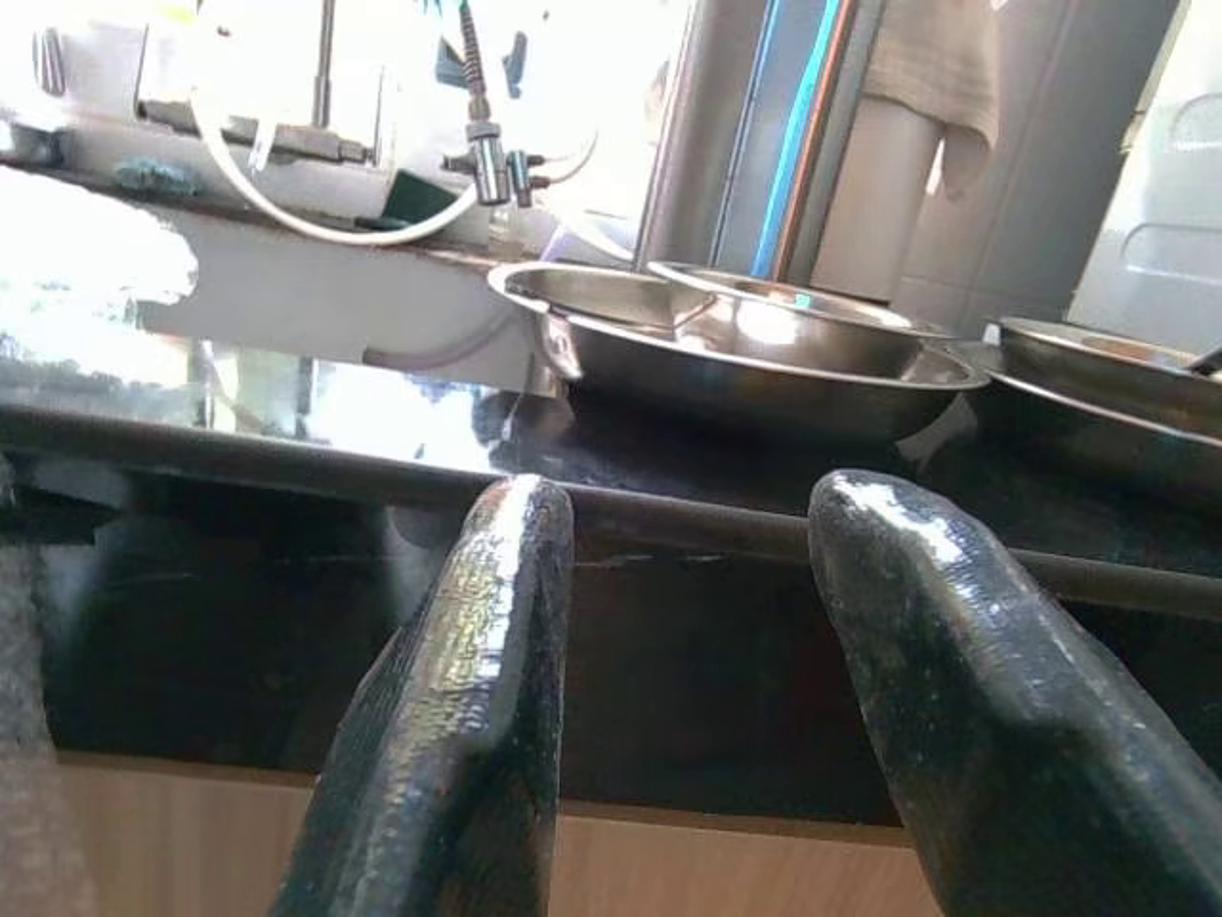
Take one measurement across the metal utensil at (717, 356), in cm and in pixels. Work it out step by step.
Real size ≈ 14.6 cm
Edge pixels: (533, 319), (947, 402)
Size in pixels = √((947 - 533)² + (402 - 319)²) = 422 px
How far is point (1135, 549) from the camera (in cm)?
24.2
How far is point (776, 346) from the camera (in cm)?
29.3
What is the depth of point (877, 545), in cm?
8.0
